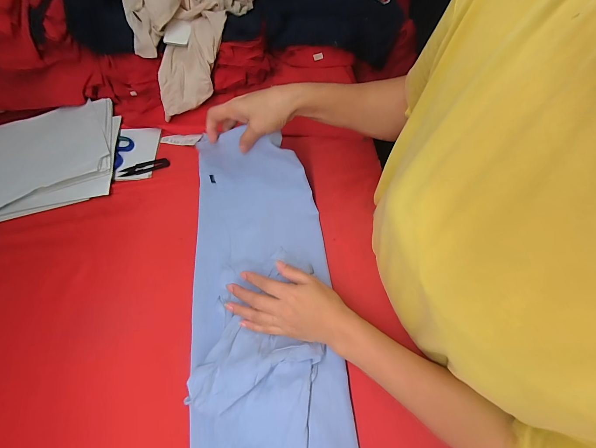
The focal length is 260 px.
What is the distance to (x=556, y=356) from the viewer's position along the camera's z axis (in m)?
0.15

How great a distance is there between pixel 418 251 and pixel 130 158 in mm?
552

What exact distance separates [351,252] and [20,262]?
560mm

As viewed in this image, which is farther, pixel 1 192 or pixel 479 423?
pixel 1 192

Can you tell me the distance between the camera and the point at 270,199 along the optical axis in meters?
0.44

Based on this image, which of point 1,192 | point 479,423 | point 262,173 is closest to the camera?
point 479,423

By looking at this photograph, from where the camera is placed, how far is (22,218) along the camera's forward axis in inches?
18.53

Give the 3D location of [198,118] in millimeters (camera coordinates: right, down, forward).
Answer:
(-208, -220, 546)

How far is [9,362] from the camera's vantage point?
0.40 metres

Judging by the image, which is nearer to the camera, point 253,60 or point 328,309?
point 328,309

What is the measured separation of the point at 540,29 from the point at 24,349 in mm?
692

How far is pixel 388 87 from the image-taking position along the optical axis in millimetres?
365

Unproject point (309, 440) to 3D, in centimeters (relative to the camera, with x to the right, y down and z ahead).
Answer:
(1.3, 25.1, 30.3)

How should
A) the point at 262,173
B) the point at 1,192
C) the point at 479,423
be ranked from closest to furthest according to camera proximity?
1. the point at 479,423
2. the point at 262,173
3. the point at 1,192

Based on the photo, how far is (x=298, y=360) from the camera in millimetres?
330

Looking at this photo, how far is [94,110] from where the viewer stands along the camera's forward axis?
57.2 centimetres

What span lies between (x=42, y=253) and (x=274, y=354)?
44.6 cm

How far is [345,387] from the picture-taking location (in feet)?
1.08

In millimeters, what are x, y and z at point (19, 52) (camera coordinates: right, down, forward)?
(-520, -319, 488)

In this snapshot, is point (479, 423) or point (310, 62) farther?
point (310, 62)

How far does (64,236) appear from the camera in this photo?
46.4 centimetres

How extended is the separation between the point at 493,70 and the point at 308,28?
53.7 centimetres

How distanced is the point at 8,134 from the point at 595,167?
86.4cm
